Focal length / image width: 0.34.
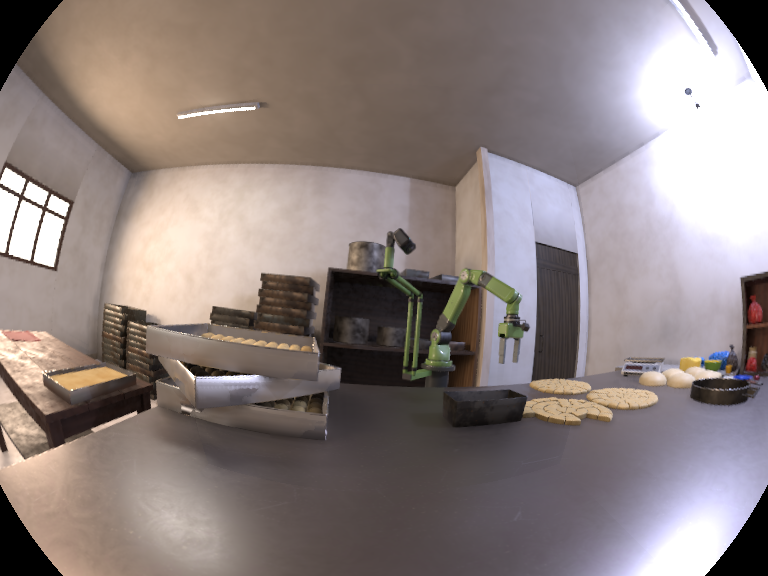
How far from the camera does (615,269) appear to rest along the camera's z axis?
6.175 feet

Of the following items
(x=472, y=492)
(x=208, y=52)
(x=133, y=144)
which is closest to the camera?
(x=472, y=492)

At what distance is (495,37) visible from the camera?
3.264 ft

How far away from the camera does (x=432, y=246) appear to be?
290.6cm

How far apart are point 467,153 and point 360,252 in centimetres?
156.1

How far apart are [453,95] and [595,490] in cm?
233.1

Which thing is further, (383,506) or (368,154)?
(368,154)

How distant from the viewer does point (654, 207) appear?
1.35m

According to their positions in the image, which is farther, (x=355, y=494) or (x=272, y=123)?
(x=272, y=123)

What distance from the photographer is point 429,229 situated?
2929 millimetres

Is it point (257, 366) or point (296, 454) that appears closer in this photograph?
point (296, 454)

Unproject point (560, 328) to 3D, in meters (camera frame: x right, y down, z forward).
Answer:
(1.756, 0.403, 2.154)

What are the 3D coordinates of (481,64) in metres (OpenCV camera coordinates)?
(0.684, -1.567, 1.254)

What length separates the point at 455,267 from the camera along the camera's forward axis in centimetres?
290.6

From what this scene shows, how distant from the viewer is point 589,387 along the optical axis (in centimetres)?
89.4

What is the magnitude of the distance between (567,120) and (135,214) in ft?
17.08

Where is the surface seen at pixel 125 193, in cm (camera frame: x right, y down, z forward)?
(-396.0, -144.8, 237.1)

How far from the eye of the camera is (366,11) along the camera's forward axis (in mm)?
932

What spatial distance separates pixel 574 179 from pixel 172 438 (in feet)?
12.00

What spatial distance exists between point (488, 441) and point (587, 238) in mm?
2882

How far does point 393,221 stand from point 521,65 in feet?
6.82

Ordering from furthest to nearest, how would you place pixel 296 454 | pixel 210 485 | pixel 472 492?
pixel 296 454 → pixel 472 492 → pixel 210 485

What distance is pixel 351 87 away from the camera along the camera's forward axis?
1631mm
